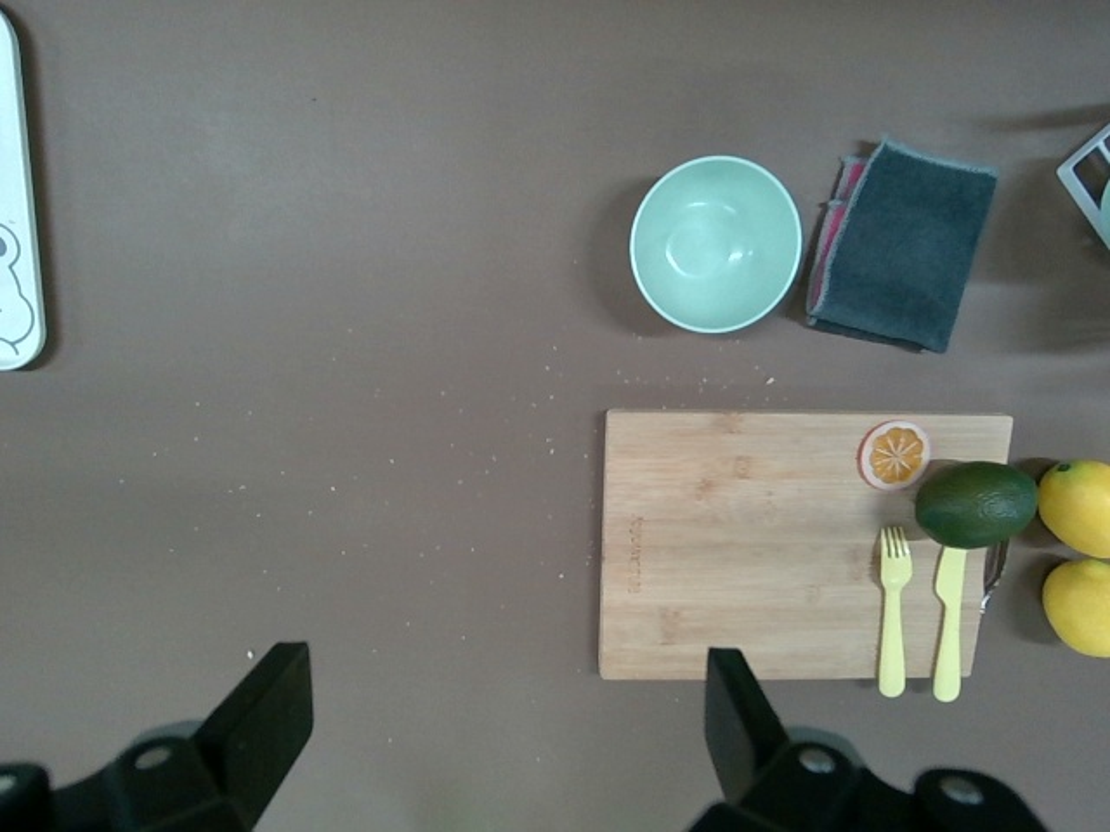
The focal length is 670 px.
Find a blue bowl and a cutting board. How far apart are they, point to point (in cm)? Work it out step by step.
Blue bowl: pixel (715, 250), depth ≈ 50.1 cm
Cutting board: pixel (741, 519), depth ≈ 54.8 cm
Difference in the image plane ≈ 21.1 cm
Depth difference = 54.8 - 50.1 = 4.7 cm
Distance = sqrt(difference in the image plane^2 + depth difference^2) = sqrt(21.1^2 + 4.7^2) = 21.6 cm
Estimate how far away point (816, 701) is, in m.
0.602
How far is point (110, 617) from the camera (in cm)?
57.7
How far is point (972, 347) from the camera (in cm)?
53.5
